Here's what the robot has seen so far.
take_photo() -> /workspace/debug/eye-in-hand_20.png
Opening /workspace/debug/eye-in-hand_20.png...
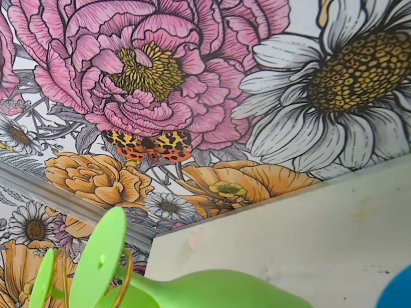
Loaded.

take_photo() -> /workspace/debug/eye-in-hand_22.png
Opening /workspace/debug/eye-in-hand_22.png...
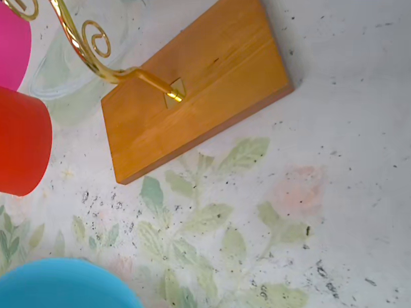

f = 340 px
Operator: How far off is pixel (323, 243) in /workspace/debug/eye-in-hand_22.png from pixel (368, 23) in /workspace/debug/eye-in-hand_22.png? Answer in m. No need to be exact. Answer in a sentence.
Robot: The estimated distance from pixel (323, 243) in /workspace/debug/eye-in-hand_22.png to pixel (368, 23) in /workspace/debug/eye-in-hand_22.png is 0.17m.
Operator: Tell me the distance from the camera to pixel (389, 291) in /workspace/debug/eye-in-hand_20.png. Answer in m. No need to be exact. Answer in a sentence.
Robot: Along the camera's viewing axis, pixel (389, 291) in /workspace/debug/eye-in-hand_20.png is 0.25m out.
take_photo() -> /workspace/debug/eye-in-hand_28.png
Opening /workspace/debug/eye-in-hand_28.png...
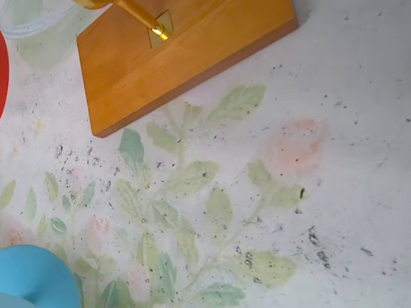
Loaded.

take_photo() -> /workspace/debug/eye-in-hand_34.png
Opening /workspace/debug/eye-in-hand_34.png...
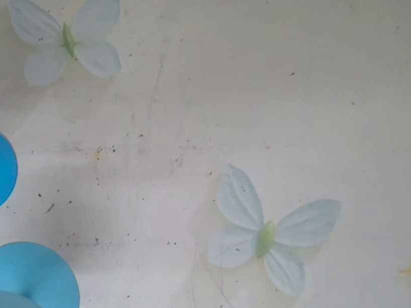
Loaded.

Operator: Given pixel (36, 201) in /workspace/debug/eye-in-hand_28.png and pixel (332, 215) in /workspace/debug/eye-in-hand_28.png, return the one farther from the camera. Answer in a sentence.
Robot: Ranking pixel (36, 201) in /workspace/debug/eye-in-hand_28.png and pixel (332, 215) in /workspace/debug/eye-in-hand_28.png by depth, the farther comes out as pixel (36, 201) in /workspace/debug/eye-in-hand_28.png.
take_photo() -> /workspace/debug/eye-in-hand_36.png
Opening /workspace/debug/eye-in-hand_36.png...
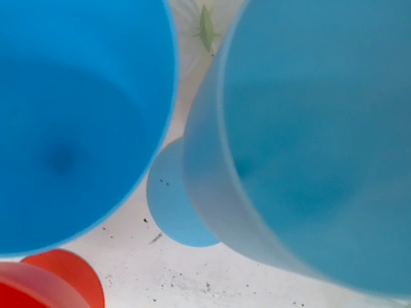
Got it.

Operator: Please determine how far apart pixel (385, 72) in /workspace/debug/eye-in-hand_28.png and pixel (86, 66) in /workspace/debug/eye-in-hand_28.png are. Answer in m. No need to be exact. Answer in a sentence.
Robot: Taking depth into account, pixel (385, 72) in /workspace/debug/eye-in-hand_28.png and pixel (86, 66) in /workspace/debug/eye-in-hand_28.png are 0.28m apart.
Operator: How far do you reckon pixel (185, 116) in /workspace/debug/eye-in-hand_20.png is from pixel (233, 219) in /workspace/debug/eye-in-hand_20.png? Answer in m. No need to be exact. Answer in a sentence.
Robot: From pixel (185, 116) in /workspace/debug/eye-in-hand_20.png to pixel (233, 219) in /workspace/debug/eye-in-hand_20.png it is 0.25m.
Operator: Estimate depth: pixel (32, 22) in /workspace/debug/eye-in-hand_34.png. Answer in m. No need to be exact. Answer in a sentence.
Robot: As far as I can tell, pixel (32, 22) in /workspace/debug/eye-in-hand_34.png is 0.31m from the camera.
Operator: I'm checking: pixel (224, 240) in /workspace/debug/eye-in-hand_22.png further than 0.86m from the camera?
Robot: no
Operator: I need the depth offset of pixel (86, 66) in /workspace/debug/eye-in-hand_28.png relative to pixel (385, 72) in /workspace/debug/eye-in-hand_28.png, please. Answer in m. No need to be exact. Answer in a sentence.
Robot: Subtracting the depth of pixel (385, 72) in /workspace/debug/eye-in-hand_28.png from that of pixel (86, 66) in /workspace/debug/eye-in-hand_28.png gives 0.10m.
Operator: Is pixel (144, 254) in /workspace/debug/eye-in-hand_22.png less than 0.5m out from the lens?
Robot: yes
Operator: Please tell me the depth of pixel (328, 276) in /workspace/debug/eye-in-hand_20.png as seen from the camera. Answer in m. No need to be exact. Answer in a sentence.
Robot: Pixel (328, 276) in /workspace/debug/eye-in-hand_20.png is at a depth of 0.48m.
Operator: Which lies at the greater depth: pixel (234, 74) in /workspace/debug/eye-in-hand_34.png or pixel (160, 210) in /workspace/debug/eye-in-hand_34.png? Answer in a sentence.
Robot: Of pixel (234, 74) in /workspace/debug/eye-in-hand_34.png and pixel (160, 210) in /workspace/debug/eye-in-hand_34.png, the camera is farther from pixel (234, 74) in /workspace/debug/eye-in-hand_34.png.
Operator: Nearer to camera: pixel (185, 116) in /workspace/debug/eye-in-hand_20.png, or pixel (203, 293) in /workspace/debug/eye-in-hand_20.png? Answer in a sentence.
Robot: Comparing pixel (185, 116) in /workspace/debug/eye-in-hand_20.png with pixel (203, 293) in /workspace/debug/eye-in-hand_20.png, the nearer to the camera is pixel (203, 293) in /workspace/debug/eye-in-hand_20.png.
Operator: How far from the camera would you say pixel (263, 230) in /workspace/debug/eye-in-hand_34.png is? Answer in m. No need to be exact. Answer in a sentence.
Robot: Pixel (263, 230) in /workspace/debug/eye-in-hand_34.png is at a depth of 0.32m.
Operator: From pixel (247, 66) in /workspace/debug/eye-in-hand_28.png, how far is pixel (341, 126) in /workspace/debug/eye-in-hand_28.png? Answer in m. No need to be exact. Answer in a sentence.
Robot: The segment joining pixel (247, 66) in /workspace/debug/eye-in-hand_28.png and pixel (341, 126) in /workspace/debug/eye-in-hand_28.png has a length of 0.09m.
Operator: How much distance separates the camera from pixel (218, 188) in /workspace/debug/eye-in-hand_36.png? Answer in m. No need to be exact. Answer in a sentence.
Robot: Pixel (218, 188) in /workspace/debug/eye-in-hand_36.png lies at roughly 0.09m from the camera.
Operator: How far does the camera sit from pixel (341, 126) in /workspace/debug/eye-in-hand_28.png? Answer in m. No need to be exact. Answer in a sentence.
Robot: Pixel (341, 126) in /workspace/debug/eye-in-hand_28.png lies at roughly 0.31m from the camera.
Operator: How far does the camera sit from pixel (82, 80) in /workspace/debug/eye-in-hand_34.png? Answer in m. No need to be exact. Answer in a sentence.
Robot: Pixel (82, 80) in /workspace/debug/eye-in-hand_34.png appears at a camera distance of 0.31m.
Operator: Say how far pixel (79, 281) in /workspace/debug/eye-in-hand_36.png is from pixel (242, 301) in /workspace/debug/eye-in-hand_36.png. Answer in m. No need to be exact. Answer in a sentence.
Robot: The straight-line distance between pixel (79, 281) in /workspace/debug/eye-in-hand_36.png and pixel (242, 301) in /workspace/debug/eye-in-hand_36.png is 0.12m.
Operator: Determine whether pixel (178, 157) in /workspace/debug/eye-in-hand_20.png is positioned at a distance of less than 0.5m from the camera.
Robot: no
